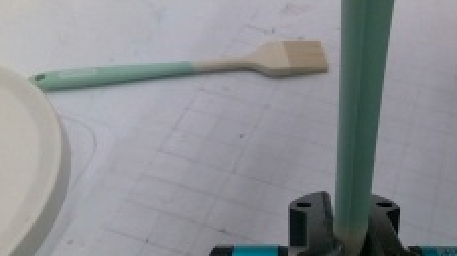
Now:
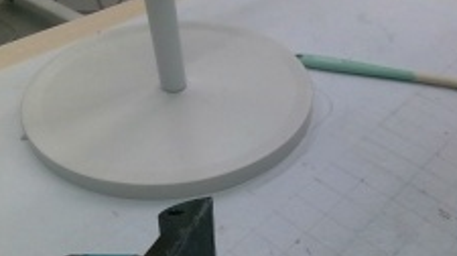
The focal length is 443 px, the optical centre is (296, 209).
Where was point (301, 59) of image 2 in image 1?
[41, 83]
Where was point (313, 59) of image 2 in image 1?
[59, 78]
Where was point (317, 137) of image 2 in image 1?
[82, 193]
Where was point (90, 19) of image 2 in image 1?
out of view
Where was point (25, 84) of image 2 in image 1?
out of view
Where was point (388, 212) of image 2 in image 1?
out of view
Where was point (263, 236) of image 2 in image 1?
out of view
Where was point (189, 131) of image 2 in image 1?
out of view
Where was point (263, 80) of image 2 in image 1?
out of view
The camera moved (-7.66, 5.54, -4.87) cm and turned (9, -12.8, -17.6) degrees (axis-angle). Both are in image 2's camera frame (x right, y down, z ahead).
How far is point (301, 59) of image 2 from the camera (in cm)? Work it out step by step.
Match in image 1: (41, 83)
Lens distortion: small
Corrected for the turn = (41, 83) rotated by (-9, 12.8, 17.6) degrees = (198, 114)
Parallax in x = 198 − 301 = -103 px
Pixels from centre = 198 − 296 = -98 px
Depth = (focal length × move right − pixels from centre × move ahead) ÷ parallax = (443 × (-7.66) − (-98) × (-4.87)) ÷ (-103) = (-3393.38 − 477.26) ÷ (-103) = -3870.64 ÷ (-103) = 37.6 cm
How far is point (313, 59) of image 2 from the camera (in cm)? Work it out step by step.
Match in image 1: (59, 78)
Lens distortion: small
Corrected for the turn = (59, 78) rotated by (-9, 12.8, 17.6) degrees = (213, 114)
Parallax in x = 213 − 313 = -100 px
Pixels from centre = 213 − 296 = -83 px
Depth = (focal length × move right − pixels from centre × move ahead) ÷ parallax = (443 × (-7.66) − (-83) × (-4.87)) ÷ (-100) = (-3393.38 − 404.21) ÷ (-100) = -3797.59 ÷ (-100) = 38.0 cm
